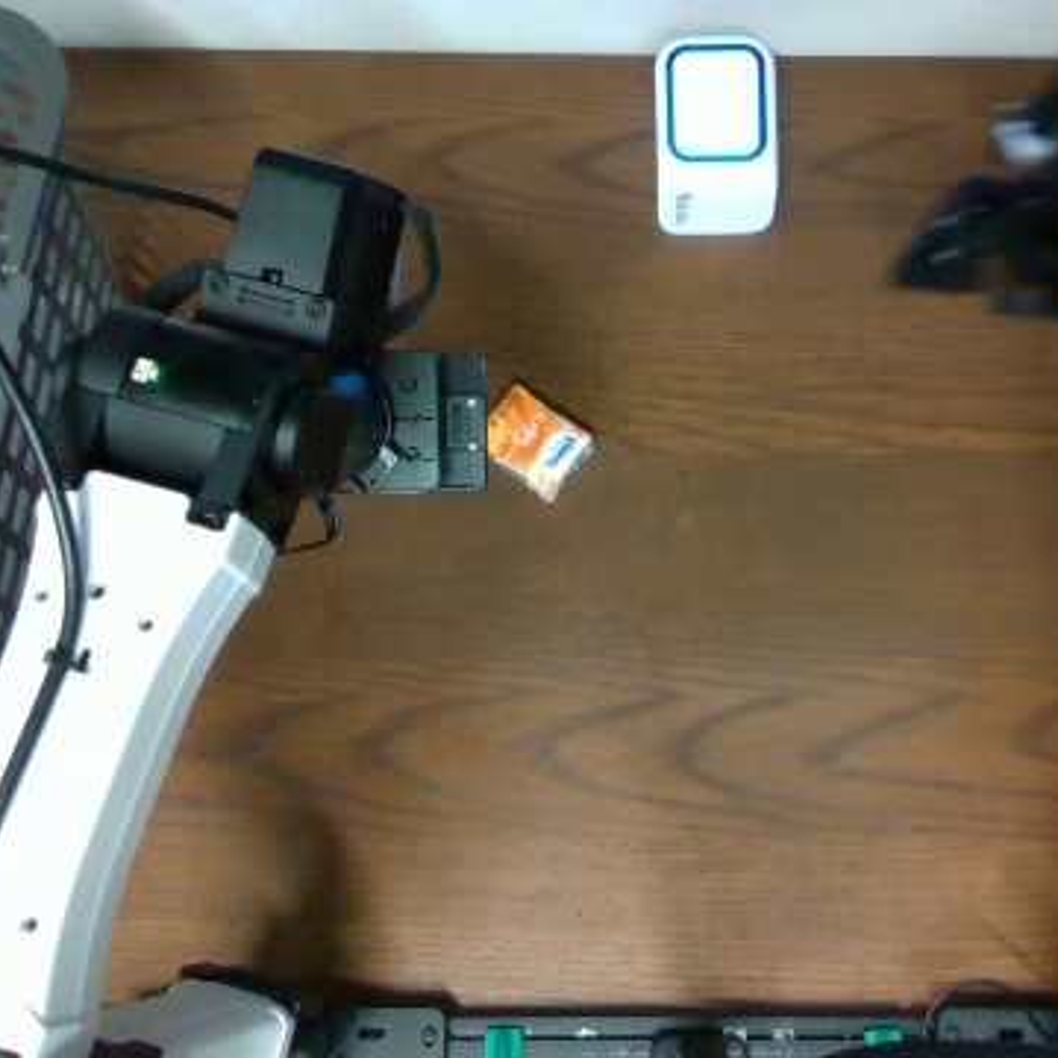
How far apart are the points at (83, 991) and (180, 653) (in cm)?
10.7
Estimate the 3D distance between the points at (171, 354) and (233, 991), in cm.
38.2
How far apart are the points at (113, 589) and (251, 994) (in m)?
0.34
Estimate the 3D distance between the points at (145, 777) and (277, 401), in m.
0.13
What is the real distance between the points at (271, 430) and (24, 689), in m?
0.11
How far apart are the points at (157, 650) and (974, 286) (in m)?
0.54
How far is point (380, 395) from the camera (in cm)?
56.0
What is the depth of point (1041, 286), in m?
0.78
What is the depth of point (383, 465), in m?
0.59
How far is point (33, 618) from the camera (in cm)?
41.3
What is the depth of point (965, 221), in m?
0.78
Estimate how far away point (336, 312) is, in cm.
48.5
